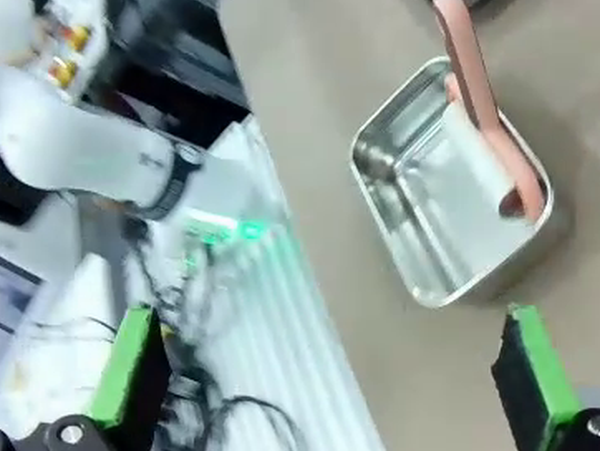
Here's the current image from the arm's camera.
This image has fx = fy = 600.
The distance between the lens and point (446, 390) is 44.1 cm.
The estimated depth of point (416, 257) from the camera is 45.8 cm.
Point (236, 279) is more remote from the camera than point (461, 438) by 50.9 cm.
Between point (556, 421) and point (277, 378), the one that comes first in depth is point (556, 421).
The camera sees point (403, 145) at a depth of 52.2 cm.
The estimated distance from point (446, 390) to point (277, 378) is 40.1 cm.
